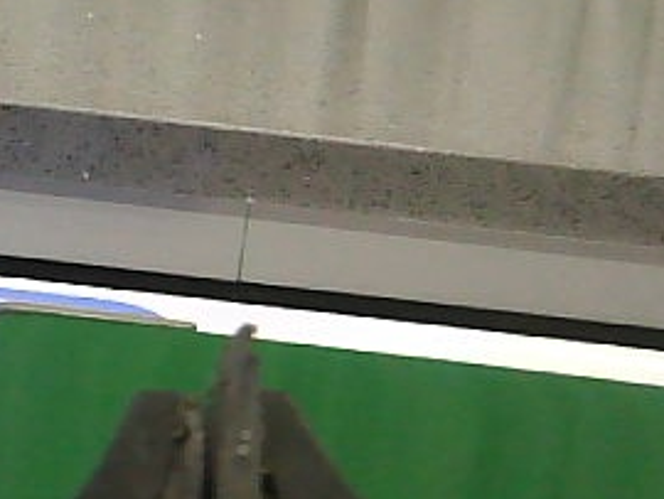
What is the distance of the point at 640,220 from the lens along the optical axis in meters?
0.63

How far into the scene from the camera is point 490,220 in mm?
623

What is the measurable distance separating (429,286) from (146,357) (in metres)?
0.25

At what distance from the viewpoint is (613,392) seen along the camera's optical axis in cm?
45.2

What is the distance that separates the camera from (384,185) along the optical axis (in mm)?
611

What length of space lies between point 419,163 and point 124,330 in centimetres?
22.1

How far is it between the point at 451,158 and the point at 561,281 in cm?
9.5

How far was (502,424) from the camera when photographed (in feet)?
1.37

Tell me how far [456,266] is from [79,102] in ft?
0.70

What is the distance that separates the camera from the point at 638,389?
1.499ft

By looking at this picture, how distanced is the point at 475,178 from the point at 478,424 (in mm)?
219

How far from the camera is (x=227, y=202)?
0.61 m

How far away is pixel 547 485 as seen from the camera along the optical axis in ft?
1.27

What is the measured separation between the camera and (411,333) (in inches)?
24.70

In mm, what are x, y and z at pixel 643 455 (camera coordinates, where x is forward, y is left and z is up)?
(413, -101, -67)

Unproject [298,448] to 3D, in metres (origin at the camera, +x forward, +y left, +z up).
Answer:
(0.106, 0.003, -0.017)

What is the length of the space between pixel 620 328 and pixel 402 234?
13.1cm

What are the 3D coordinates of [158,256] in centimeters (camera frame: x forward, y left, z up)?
(62.8, 9.1, -0.4)
